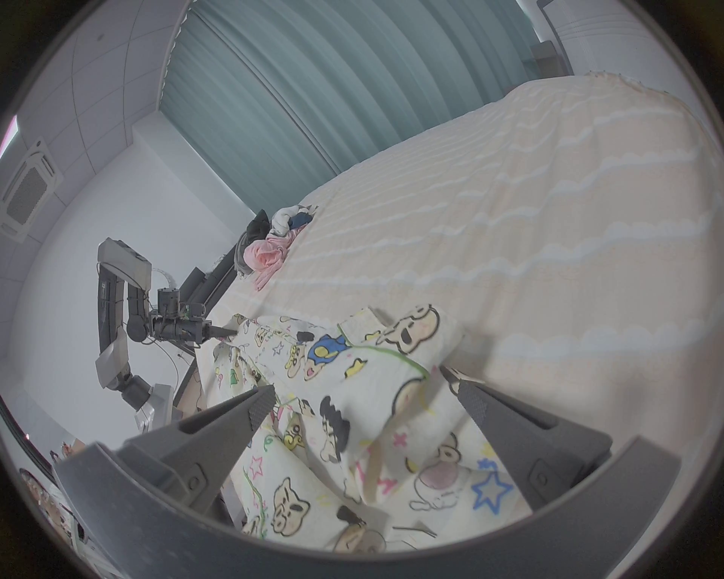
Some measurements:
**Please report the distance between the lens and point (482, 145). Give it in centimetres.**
33 centimetres.

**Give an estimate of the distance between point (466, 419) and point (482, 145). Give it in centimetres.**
I'd say 51 centimetres.

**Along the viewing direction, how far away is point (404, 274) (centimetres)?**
Approximately 24 centimetres.

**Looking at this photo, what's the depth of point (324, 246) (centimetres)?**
48 centimetres or so.

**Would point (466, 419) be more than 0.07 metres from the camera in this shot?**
Yes.

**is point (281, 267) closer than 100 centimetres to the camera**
Yes.

